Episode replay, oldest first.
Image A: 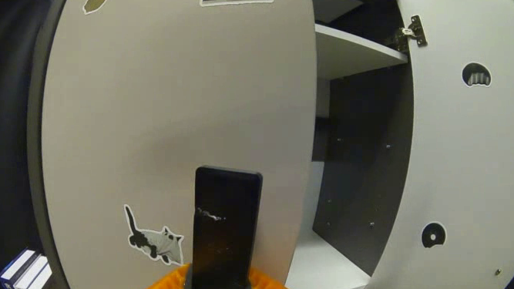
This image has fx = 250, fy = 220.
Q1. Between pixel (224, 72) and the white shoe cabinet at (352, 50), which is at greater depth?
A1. the white shoe cabinet at (352, 50)

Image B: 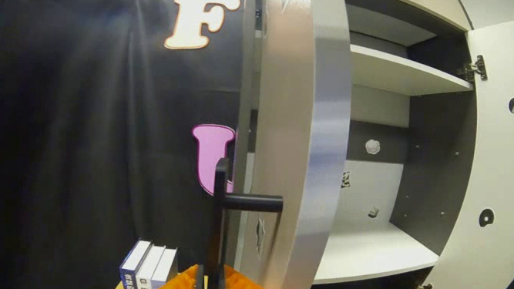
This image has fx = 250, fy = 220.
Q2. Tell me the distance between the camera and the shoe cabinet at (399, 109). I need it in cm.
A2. approx. 65.3 cm

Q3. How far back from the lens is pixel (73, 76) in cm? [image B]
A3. approx. 58.5 cm

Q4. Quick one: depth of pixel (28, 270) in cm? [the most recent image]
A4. approx. 36.9 cm

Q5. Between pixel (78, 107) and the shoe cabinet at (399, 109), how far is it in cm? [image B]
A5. approx. 99.6 cm

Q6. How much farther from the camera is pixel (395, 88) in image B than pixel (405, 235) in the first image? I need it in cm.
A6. 27.0 cm

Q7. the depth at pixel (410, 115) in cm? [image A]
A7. approx. 34.4 cm

